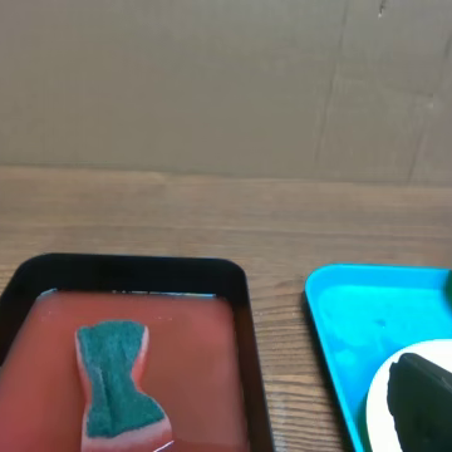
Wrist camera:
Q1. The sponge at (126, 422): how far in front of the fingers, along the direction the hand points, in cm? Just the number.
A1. 8.7

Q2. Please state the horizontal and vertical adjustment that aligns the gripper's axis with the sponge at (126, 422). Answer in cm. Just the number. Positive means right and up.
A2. -3.8, -12.8

